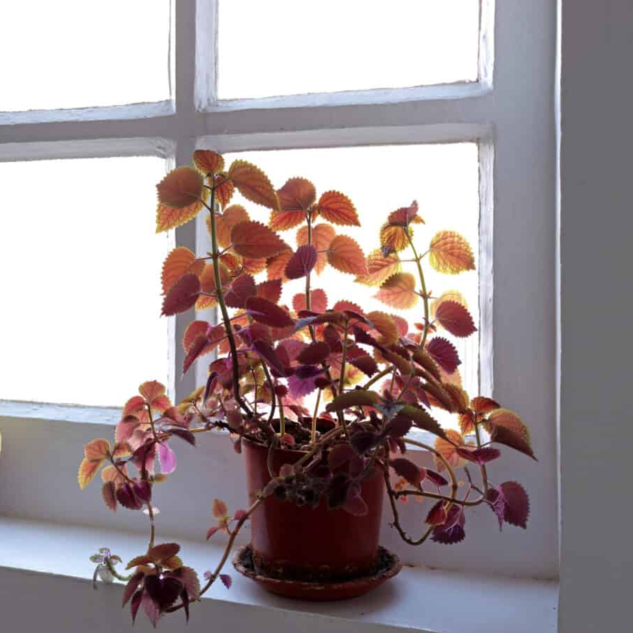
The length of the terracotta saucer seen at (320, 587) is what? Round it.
16 centimeters
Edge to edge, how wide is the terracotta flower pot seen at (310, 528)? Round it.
14 centimeters
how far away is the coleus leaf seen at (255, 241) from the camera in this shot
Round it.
115 centimeters
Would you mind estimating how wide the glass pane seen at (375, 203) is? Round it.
32 centimeters
